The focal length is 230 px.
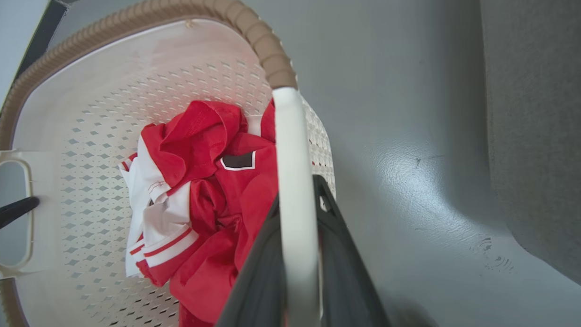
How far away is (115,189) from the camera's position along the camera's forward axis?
0.239 m

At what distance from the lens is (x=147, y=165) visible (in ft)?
0.705

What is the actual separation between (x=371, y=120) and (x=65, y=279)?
0.324m

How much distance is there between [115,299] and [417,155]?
31.4cm

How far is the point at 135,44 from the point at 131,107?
8.9cm

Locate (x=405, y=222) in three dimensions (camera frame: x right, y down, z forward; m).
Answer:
(0.110, 0.056, 0.217)

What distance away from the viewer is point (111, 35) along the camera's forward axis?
0.125 meters

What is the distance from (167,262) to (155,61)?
15.7cm

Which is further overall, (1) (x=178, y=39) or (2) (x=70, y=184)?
(2) (x=70, y=184)

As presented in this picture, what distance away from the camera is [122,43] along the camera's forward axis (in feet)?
0.432

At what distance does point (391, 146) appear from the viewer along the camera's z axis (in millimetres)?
221

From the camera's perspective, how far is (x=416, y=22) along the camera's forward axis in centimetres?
21.9

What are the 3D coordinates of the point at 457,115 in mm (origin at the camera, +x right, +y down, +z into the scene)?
(155, -45, 208)

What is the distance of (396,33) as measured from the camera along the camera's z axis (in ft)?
0.733

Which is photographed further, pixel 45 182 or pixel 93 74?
pixel 45 182

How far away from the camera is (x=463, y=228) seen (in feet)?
0.678

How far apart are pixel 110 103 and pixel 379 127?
244mm

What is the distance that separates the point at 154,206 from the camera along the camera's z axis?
206 mm

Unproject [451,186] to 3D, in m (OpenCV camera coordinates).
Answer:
(0.151, 0.021, 0.210)

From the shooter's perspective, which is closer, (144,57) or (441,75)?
(144,57)
